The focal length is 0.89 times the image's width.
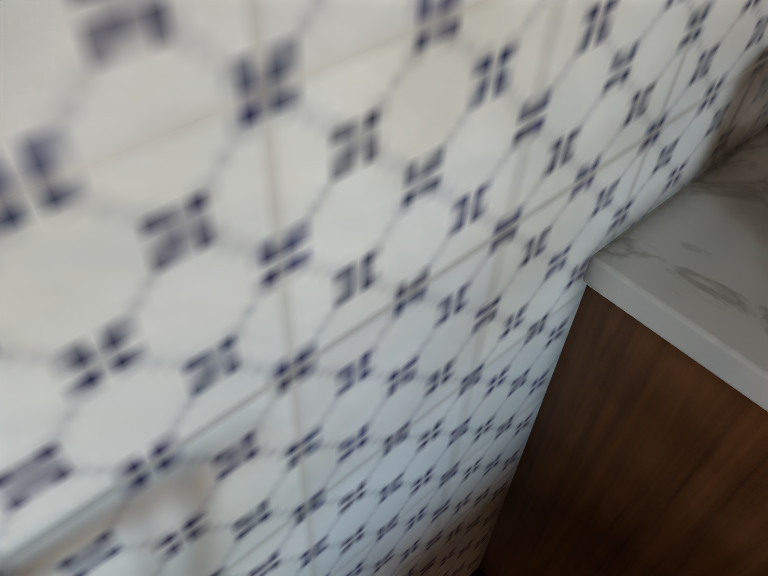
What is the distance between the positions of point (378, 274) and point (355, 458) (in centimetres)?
21.9

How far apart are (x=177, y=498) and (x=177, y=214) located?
0.703 feet

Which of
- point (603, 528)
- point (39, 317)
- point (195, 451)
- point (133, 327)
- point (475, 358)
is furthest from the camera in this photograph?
point (603, 528)

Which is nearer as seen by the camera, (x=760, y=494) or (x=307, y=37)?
(x=307, y=37)

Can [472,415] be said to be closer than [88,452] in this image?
No

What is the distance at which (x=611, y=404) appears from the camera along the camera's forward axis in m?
0.813

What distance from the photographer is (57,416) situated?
31.1 centimetres

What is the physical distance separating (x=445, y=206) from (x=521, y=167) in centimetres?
7.7

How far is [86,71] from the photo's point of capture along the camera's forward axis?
226 millimetres

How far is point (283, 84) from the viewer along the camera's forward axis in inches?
11.30

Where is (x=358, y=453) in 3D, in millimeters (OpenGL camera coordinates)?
(-22, -141, -584)

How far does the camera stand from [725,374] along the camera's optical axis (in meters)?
0.636

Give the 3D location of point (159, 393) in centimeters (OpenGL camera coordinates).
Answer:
(-11.5, -5.4, -35.1)

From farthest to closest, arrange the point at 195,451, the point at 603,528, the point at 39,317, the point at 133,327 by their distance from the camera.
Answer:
the point at 603,528, the point at 195,451, the point at 133,327, the point at 39,317

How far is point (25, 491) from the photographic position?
32.5 cm

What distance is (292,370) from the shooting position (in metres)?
0.428

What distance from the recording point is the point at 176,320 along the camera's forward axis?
12.90 inches

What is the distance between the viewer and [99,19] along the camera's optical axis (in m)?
0.219

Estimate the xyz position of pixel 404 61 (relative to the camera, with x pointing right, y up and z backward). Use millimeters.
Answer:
(10, 109, -330)

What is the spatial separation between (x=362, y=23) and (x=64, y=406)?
0.216m

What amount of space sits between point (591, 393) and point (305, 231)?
1.903 ft

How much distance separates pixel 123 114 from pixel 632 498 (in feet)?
2.682

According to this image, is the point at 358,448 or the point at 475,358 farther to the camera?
the point at 475,358
